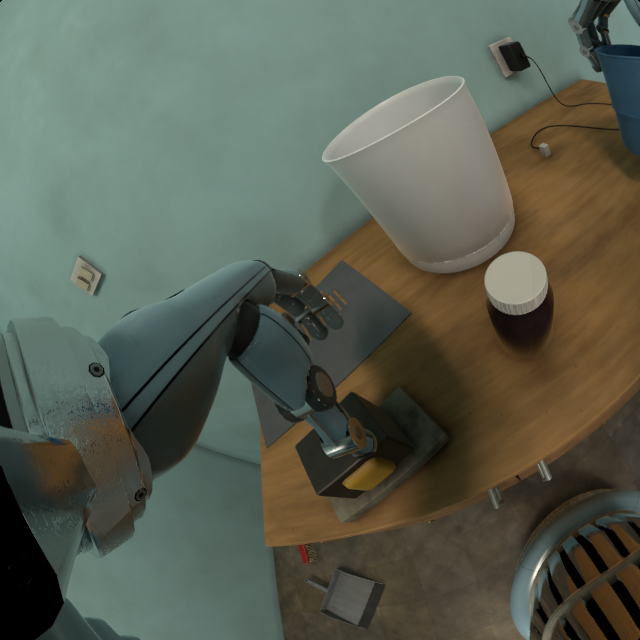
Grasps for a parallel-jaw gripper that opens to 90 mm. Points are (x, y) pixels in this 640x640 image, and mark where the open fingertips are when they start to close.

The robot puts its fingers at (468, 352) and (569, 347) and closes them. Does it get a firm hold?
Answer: No

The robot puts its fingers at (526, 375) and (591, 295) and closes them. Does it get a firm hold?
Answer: No

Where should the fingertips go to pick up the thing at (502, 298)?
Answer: [[475, 310], [564, 293]]

